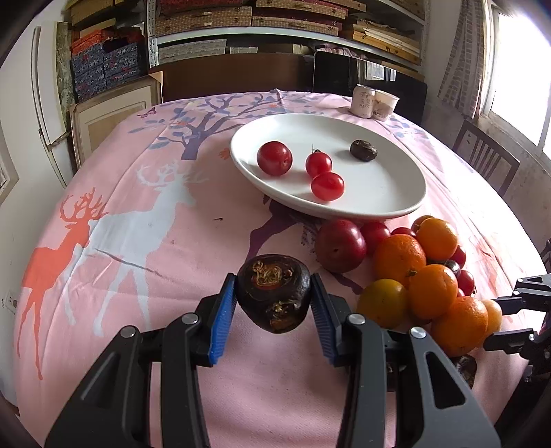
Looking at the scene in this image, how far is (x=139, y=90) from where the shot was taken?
2.646 feet

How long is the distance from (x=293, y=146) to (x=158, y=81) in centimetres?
105.9

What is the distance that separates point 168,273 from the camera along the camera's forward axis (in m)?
0.15

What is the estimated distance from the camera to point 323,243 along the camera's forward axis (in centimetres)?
15.1

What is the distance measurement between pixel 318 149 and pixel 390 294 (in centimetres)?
23.9

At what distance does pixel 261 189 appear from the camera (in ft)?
0.61

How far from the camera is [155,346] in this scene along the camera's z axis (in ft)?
0.21

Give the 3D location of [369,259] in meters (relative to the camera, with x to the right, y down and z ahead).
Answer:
(0.085, 0.029, 0.171)

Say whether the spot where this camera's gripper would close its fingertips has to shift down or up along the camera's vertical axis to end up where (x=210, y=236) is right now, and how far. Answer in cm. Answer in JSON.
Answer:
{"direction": "up", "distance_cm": 2.7}

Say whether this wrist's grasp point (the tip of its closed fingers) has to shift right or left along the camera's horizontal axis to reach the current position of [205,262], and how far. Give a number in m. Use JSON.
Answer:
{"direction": "left", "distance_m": 0.054}

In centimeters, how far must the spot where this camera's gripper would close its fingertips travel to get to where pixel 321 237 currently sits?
5.0

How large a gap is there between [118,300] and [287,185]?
197mm

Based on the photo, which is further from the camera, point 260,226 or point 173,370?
point 260,226

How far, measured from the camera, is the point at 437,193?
259mm

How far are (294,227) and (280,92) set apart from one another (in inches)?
21.94

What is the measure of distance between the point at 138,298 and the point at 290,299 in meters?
0.12

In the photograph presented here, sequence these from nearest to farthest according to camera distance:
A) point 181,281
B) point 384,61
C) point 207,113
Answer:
point 181,281, point 207,113, point 384,61

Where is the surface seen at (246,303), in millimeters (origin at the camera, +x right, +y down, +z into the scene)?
(-13, 40, 104)

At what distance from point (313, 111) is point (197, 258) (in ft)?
1.51

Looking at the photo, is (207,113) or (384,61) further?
(384,61)

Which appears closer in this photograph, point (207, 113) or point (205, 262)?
point (205, 262)

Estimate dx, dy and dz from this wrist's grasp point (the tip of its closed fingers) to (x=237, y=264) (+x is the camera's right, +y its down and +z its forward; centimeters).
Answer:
(-2.7, -0.5, 3.4)

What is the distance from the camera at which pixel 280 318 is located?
9.6 centimetres

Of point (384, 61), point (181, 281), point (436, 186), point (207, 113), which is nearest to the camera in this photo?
point (181, 281)

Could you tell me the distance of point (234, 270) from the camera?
161 millimetres

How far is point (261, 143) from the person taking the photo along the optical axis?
279 millimetres

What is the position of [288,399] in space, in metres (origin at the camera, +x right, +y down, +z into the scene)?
(0.009, 0.103, 0.096)
